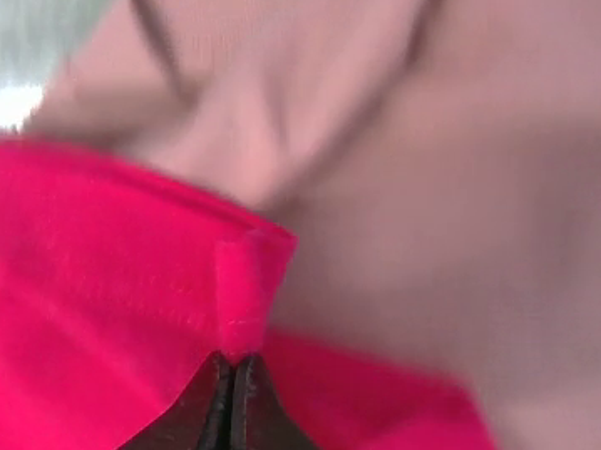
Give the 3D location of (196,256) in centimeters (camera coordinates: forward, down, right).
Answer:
(17.8, 0.9, -2.8)

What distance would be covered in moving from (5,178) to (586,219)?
15.6cm

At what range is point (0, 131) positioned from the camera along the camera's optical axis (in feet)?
0.593

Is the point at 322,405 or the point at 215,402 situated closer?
the point at 215,402

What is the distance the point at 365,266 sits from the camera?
182 millimetres

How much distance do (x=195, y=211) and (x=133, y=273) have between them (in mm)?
27

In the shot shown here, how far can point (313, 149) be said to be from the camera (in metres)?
0.171

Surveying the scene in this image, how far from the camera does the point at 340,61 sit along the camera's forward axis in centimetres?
16.6

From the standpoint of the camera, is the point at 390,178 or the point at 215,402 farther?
the point at 390,178

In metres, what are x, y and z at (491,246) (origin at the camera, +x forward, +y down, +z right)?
(0.178, 0.006, 0.050)

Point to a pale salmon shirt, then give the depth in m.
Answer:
(514, 139), 0.170 m

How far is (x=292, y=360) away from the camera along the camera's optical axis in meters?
0.186

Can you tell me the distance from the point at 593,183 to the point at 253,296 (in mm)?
91

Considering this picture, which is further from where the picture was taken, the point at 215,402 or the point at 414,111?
the point at 414,111

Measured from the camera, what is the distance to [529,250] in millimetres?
178

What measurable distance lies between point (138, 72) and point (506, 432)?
144mm

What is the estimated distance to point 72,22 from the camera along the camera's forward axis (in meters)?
0.174

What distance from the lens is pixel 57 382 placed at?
0.189 metres
